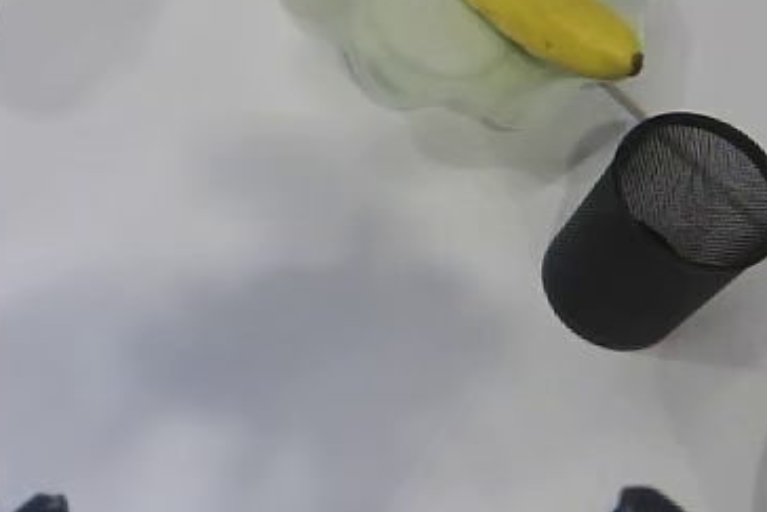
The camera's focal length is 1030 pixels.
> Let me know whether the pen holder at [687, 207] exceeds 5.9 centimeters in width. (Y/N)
Y
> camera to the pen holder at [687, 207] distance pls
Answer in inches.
Along the camera's viewing axis, the pen holder at [687, 207] is 21.2 inches out.
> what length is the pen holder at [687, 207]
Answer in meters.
Taking its longest dimension, the pen holder at [687, 207] measures about 0.126 meters.
